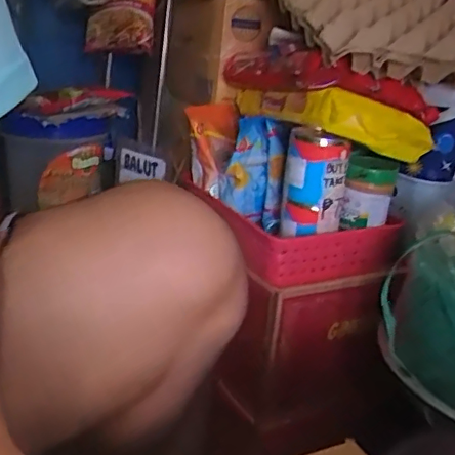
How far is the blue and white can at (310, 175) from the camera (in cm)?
71.8
